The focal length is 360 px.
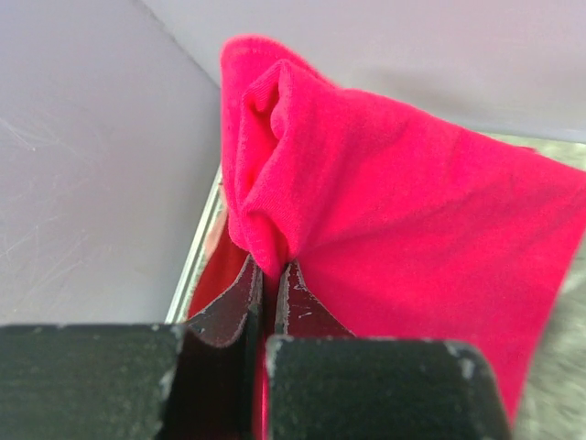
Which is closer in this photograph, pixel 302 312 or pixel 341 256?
pixel 302 312

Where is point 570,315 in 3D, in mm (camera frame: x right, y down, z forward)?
(215, 72, 273)

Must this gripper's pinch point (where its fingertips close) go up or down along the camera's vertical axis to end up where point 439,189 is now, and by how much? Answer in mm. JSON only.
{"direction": "up", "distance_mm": 33}

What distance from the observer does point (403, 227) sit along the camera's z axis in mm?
162

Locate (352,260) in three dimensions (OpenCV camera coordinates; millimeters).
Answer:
(26, 16, 154)

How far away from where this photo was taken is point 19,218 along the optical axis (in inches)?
11.51

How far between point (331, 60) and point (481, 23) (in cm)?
12.7

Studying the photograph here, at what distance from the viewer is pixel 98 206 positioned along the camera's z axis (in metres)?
0.352

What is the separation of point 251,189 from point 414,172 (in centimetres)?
8.1

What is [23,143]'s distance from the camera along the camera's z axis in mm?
282

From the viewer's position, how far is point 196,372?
43mm

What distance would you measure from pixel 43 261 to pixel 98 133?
0.127 meters

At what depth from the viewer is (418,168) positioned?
0.161m

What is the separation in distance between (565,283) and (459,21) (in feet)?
0.700

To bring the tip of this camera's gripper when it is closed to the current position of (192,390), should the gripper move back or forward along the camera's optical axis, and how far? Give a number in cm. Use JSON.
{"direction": "back", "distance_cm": 10.7}

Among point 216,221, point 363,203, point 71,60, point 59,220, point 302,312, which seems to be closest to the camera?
point 302,312

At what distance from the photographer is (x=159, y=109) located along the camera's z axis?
390 mm

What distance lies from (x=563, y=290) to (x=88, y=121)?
0.426 metres

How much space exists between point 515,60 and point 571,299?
0.185 meters

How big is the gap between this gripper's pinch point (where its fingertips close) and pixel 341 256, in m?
0.027

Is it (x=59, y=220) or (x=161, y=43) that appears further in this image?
(x=161, y=43)

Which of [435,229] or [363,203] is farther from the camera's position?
[435,229]

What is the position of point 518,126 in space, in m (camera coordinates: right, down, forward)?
(0.200, -0.084, 0.313)

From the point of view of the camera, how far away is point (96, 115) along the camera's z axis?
32.9cm

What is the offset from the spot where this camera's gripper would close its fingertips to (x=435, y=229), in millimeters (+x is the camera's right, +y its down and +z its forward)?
(74, -14, 21)

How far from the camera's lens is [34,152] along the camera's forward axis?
29.0cm

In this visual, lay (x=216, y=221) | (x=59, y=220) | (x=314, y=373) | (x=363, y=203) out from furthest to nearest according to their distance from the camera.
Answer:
(x=216, y=221) → (x=59, y=220) → (x=363, y=203) → (x=314, y=373)
